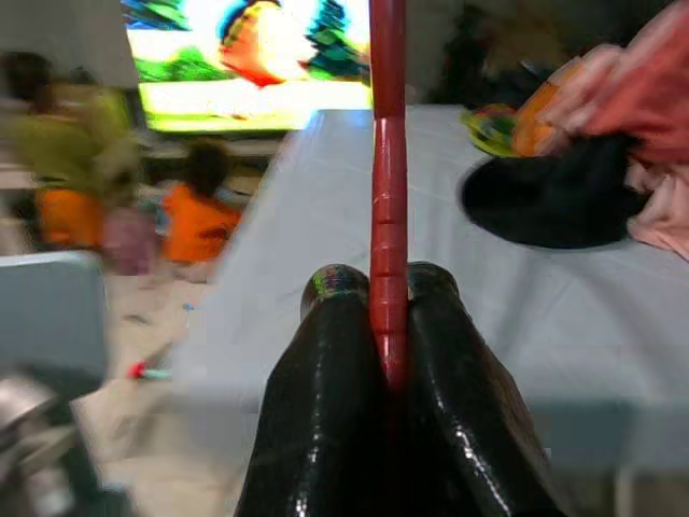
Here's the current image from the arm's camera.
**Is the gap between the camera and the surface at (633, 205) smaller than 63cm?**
Yep.

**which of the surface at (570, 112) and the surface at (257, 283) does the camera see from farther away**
The surface at (570, 112).

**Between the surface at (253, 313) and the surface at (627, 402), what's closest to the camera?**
The surface at (627, 402).

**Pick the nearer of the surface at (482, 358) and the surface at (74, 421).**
The surface at (482, 358).

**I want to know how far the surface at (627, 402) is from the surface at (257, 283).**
18.0cm.

